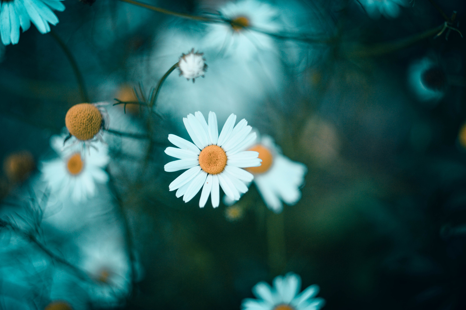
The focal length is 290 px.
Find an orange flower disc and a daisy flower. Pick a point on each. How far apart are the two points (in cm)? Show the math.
Orange flower disc: at (83, 121), depth ~ 7.3 cm
Daisy flower: at (212, 159), depth ~ 6.8 cm
Gap in the image plane ~ 3.4 cm
Depth gap = 7.3 - 6.8 = 0.5 cm
Distance = sqrt(gap in the image plane**2 + depth gap**2) = sqrt(3.4**2 + 0.5**2) = 3.4 cm
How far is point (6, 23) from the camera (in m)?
0.074
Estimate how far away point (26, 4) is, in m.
0.073
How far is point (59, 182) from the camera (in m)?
0.101
